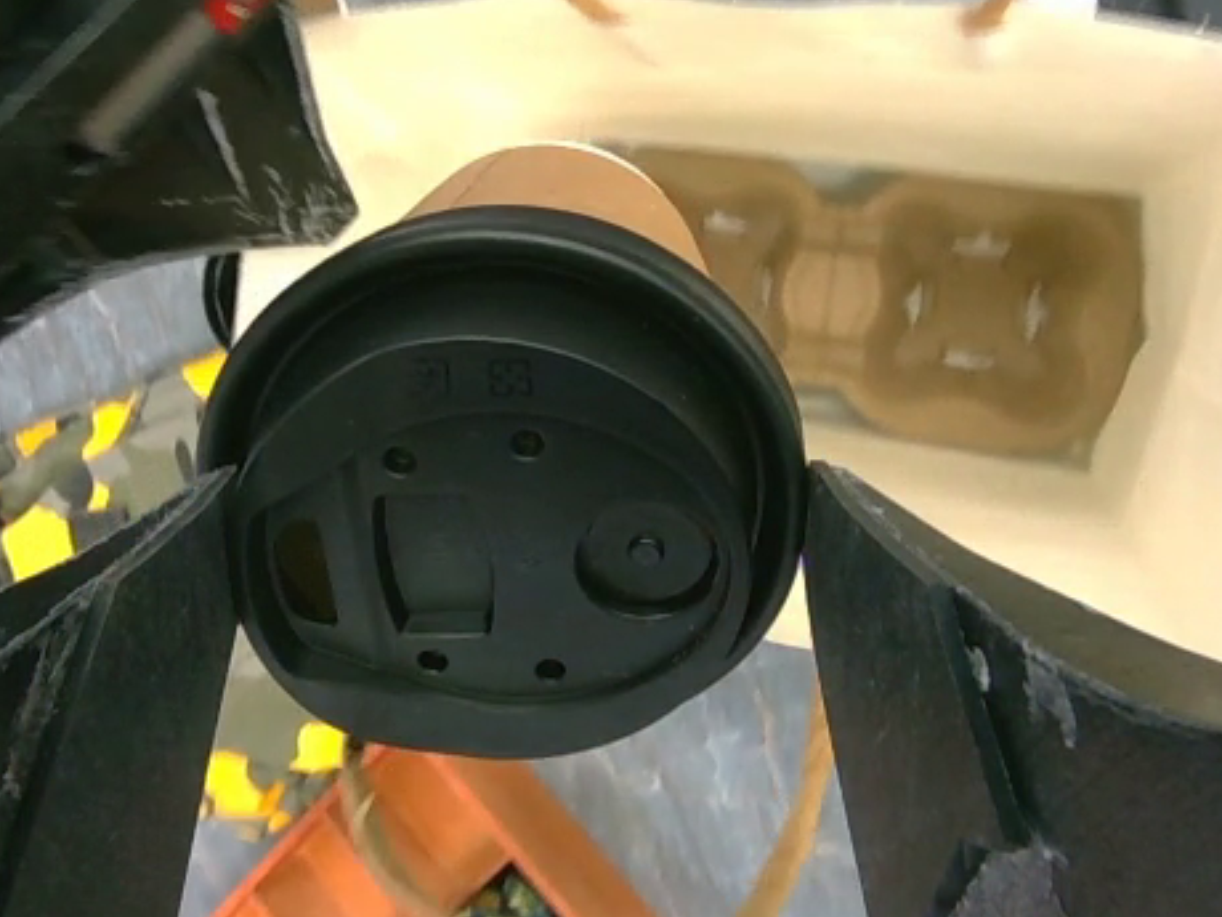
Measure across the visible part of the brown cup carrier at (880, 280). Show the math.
Real span ≈ 9.8 cm
Edges: (864, 420), (892, 180)
Span in pixels = √((892 − 864)² + (420 − 180)²) = 242 px
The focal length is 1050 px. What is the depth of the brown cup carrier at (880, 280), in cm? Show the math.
Distance from the camera = focal length × real span ÷ span in pixels = 1050 × 9.8 ÷ 242 = 42.5 cm
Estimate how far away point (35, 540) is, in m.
0.652
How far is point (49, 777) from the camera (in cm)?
8.2
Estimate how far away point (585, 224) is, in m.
0.132
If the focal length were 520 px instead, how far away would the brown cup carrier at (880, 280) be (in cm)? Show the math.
Distance from the camera = focal length × real span ÷ span in pixels = 520 × 9.8 ÷ 242 = 21.1 cm
